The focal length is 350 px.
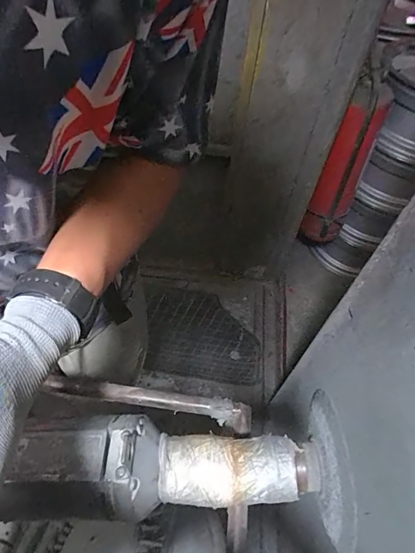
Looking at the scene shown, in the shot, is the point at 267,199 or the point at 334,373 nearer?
the point at 334,373

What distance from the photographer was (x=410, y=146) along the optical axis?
102.9 centimetres

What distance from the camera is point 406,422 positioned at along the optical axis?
0.443 meters

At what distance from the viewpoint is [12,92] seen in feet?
0.576

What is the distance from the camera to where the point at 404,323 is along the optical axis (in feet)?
1.544

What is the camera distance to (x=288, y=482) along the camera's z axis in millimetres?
331

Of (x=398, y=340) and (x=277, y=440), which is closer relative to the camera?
(x=277, y=440)

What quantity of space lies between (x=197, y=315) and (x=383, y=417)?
867mm

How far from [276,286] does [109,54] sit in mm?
1240

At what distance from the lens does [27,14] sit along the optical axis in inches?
5.97

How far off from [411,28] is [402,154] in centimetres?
45.7

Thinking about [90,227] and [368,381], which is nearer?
[90,227]

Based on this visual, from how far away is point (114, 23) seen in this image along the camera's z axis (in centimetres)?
18.1

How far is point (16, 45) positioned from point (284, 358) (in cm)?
119.2

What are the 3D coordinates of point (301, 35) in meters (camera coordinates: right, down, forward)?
(0.196, -0.505, 0.741)

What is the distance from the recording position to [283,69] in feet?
2.640

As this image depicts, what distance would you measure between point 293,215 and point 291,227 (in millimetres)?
52

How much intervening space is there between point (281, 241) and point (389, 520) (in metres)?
0.874

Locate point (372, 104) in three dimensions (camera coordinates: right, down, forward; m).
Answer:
(0.408, -0.426, 0.874)

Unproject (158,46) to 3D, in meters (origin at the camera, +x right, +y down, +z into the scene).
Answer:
(-0.028, -0.133, 0.204)

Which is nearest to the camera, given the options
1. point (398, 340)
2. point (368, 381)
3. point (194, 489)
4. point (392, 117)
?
point (194, 489)

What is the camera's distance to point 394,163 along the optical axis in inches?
43.40

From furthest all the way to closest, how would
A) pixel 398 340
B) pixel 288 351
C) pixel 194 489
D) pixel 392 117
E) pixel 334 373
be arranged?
1. pixel 288 351
2. pixel 392 117
3. pixel 334 373
4. pixel 398 340
5. pixel 194 489
